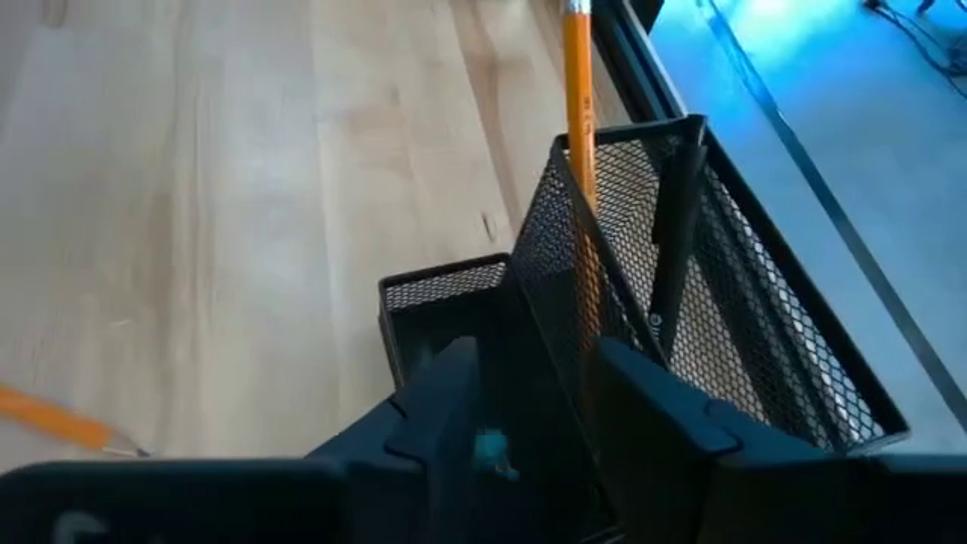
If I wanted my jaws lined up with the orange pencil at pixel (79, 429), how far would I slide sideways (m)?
0.153 meters to the left.

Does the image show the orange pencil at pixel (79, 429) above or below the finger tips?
In the image, the orange pencil at pixel (79, 429) is below the finger tips.

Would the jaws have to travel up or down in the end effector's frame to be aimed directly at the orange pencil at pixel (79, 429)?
Shift down.

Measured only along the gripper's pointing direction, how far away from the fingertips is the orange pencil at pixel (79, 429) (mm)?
42 millimeters more.

